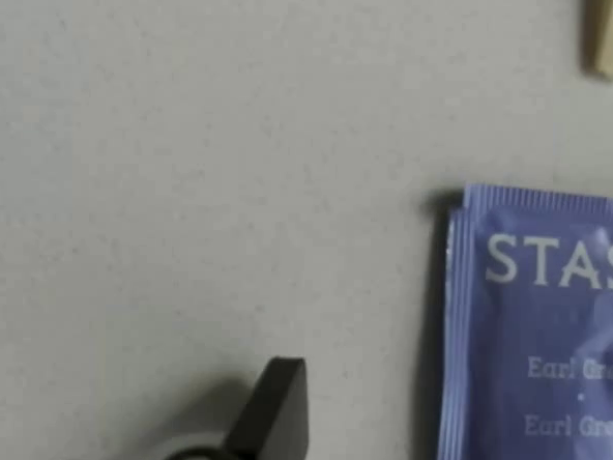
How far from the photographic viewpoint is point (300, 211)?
0.160 metres

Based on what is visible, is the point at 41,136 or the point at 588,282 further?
the point at 588,282

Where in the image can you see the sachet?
(573, 372)

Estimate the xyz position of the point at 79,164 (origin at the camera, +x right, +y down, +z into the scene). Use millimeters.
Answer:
(-43, -12, 150)

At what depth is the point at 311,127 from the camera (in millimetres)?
161

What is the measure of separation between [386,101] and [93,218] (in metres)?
0.065

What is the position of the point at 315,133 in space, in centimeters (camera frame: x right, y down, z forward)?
(0.2, -2.0, 16.1)

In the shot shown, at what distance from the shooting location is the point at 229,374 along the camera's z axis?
6.15 inches

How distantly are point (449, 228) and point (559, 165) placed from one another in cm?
3.2

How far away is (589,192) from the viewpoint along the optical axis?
0.175 meters

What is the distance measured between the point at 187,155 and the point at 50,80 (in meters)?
0.029

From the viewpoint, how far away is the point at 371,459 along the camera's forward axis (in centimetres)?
16.3

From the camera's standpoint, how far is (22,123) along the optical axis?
14.8 centimetres

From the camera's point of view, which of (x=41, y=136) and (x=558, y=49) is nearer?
(x=41, y=136)

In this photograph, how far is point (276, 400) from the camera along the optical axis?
132mm

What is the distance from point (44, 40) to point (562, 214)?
0.114 metres

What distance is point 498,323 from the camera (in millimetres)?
165
